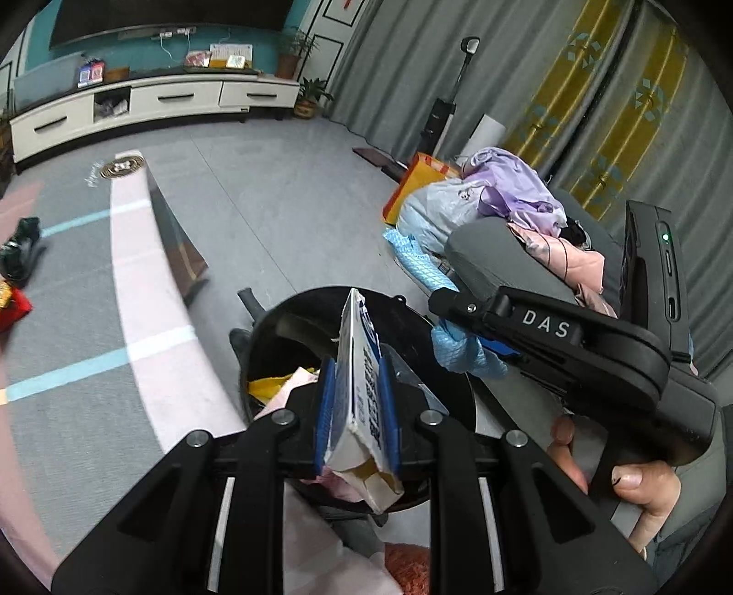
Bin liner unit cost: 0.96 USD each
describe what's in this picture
A hand-held black gripper holds a worn, mostly white box over a round black bin in a living room with a covered table, a sofa piled with fabric and a long white cabinet.
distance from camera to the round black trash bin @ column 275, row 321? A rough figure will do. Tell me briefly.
Approximately 241 mm.
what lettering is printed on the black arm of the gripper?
It has the letters DAS printed on it in white.
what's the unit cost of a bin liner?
0.96 USD each
